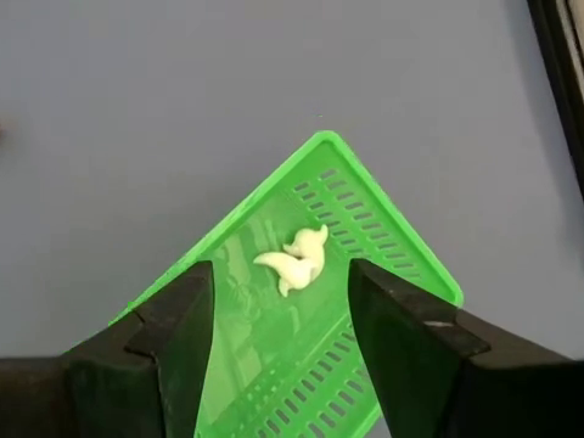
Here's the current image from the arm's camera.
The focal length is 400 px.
To face the green tray seen at (288,388) head-on, the hand should translate 1 cm right and 11 cm down.
The fingertips would draw level with the green tray seen at (288,388) after a forward move of 7 cm.
